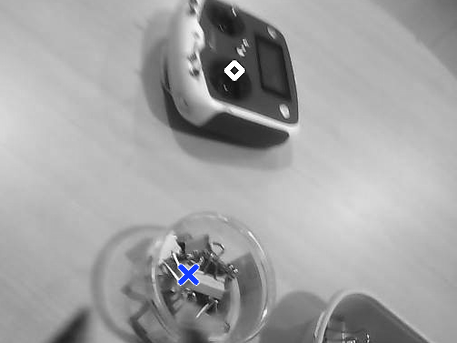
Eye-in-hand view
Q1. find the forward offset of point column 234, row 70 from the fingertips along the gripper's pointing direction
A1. It's 361 mm.

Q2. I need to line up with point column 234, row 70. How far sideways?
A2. 70 mm to the right.

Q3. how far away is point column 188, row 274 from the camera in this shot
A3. I'd estimate 341 mm.

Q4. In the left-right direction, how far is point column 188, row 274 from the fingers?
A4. For point column 188, row 274: 20 mm to the right.

